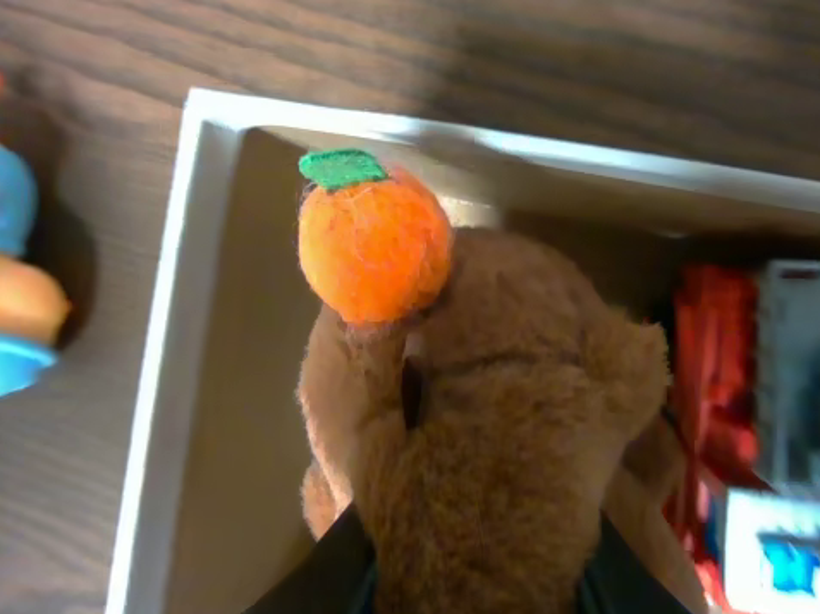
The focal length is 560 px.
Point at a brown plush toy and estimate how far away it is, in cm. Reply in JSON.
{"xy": [483, 384], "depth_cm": 7.8}
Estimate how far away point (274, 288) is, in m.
0.13
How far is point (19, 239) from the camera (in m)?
0.20
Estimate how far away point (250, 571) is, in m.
0.14
